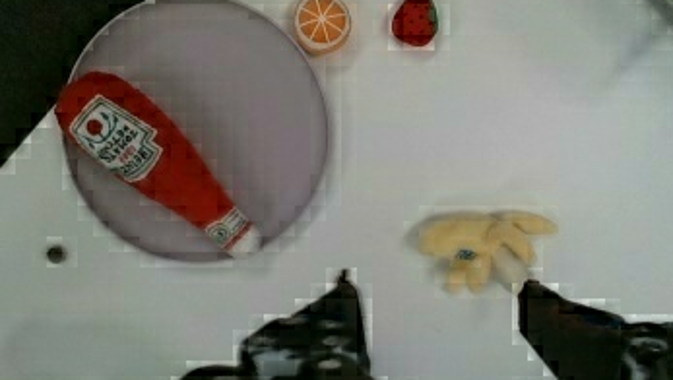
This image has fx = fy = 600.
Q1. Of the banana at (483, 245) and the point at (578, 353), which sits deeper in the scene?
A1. The banana at (483, 245)

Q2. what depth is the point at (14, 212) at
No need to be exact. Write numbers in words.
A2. Five hundred sixty millimetres

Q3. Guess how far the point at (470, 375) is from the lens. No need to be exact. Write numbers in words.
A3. Five hundred eighty-nine millimetres

